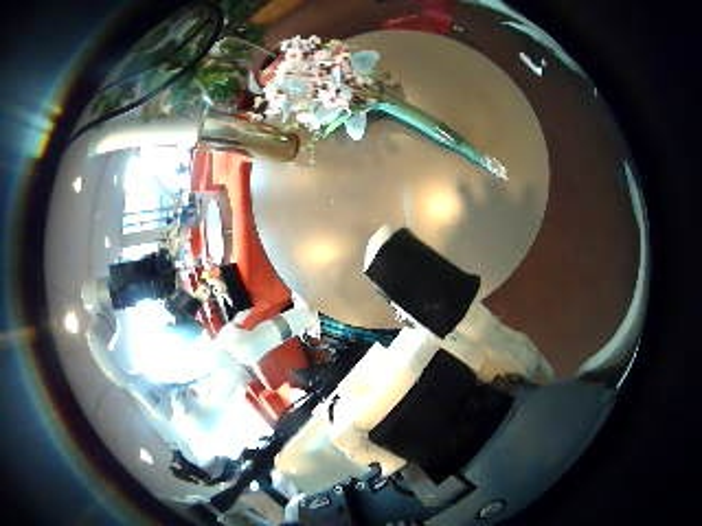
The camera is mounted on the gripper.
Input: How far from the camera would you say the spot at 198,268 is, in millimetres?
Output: Around 3347 mm.
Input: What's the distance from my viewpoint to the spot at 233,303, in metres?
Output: 0.978 m or so.
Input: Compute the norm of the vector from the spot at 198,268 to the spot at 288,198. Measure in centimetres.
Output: Looks like 462.3 cm.
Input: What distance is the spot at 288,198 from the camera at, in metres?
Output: Approximately 0.483 m.
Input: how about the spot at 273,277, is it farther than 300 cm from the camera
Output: no
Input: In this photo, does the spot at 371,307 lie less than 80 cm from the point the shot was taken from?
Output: yes
